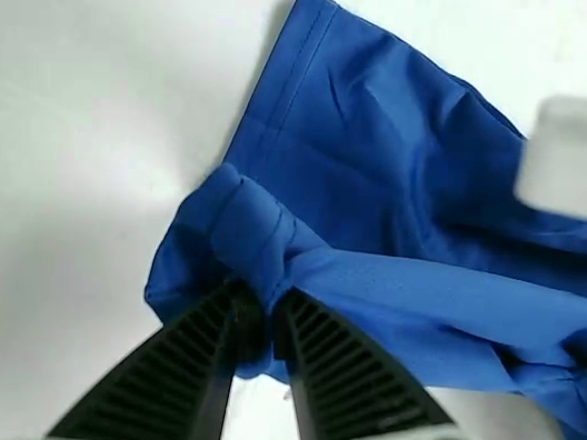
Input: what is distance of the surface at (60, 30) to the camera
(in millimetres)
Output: Approximately 254 mm.
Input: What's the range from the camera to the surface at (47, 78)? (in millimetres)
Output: Roughly 255 mm from the viewpoint.
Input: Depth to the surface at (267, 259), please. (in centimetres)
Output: 13.2 cm, roughly.
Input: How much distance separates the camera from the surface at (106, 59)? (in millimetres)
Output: 256 mm or so.
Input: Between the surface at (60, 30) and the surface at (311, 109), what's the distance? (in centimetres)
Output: The distance is about 13.4 cm.
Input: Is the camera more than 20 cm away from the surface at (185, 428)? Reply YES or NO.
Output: NO.
